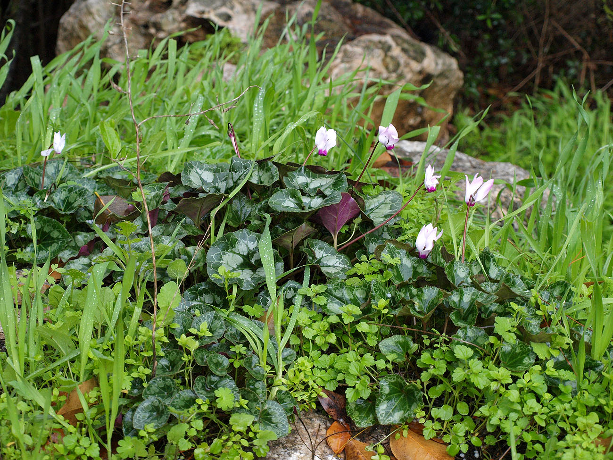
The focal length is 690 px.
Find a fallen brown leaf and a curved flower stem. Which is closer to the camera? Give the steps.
Fallen brown leaf: pixel (75, 401), depth ≈ 64.6 cm
Curved flower stem: pixel (381, 224), depth ≈ 78.7 cm
Comparison: 64.6 < 78.7
Answer: fallen brown leaf
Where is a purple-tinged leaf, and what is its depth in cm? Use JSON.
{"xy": [337, 214], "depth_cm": 78.0}
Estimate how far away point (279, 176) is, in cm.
81.0
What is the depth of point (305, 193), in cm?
79.4
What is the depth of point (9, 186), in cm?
89.3
